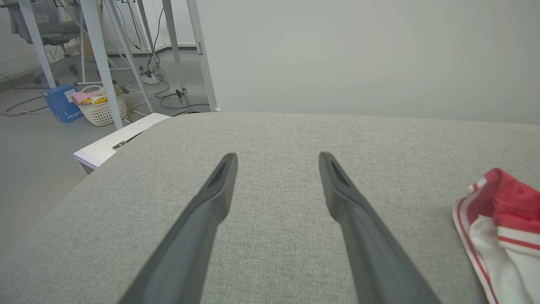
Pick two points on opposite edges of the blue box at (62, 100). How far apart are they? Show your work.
Real span ~ 22.3 cm
Edge pixels: (57, 86), (70, 121)
Span in the image = sqrt((70 - 57)**2 + (121 - 86)**2) = 37 px
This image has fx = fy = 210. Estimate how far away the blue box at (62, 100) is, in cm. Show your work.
Depth = focal length * real span / span in the image = 210 * 22.3 / 37 = 126.6 cm
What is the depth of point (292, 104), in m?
0.660
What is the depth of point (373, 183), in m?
0.241
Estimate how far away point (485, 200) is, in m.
0.169
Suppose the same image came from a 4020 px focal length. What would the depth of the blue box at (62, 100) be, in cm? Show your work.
Depth = focal length * real span / span in the image = 4020 * 22.3 / 37 = 2422.9 cm
